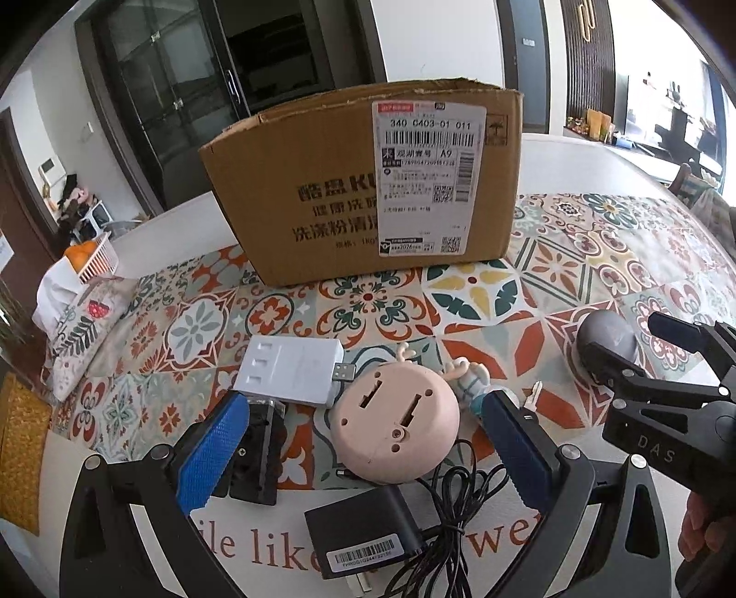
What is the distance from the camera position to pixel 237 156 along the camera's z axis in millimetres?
156

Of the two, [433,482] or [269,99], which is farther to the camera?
[269,99]

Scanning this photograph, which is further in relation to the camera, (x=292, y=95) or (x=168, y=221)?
(x=292, y=95)

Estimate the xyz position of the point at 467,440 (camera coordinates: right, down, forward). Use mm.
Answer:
(63, 78, 153)

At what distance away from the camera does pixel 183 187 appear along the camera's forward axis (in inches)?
23.47

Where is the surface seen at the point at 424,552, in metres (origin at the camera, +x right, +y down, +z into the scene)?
(0.030, 0.119, 0.100)

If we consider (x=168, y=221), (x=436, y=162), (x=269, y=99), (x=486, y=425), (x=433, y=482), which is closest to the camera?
(x=486, y=425)

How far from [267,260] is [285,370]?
10.1 centimetres

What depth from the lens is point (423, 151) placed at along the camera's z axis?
0.160 metres

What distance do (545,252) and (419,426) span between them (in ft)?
0.735

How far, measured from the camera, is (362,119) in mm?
143

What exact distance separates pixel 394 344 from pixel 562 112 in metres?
2.917

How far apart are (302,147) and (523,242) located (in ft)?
0.751

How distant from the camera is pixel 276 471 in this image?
153 mm

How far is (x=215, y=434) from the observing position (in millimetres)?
80

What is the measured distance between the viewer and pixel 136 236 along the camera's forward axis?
533 millimetres

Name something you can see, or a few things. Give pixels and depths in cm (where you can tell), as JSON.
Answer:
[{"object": "black power adapter", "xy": [364, 538], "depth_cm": 10.2}, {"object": "floral pouch", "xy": [88, 331]}, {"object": "grey case", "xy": [607, 338], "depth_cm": 14.1}, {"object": "small figurine keychain", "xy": [465, 382], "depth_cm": 15.7}, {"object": "white USB hub", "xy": [290, 370], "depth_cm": 18.9}, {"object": "black block", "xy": [258, 449], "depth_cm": 14.8}]

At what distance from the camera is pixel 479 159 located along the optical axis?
0.162 metres
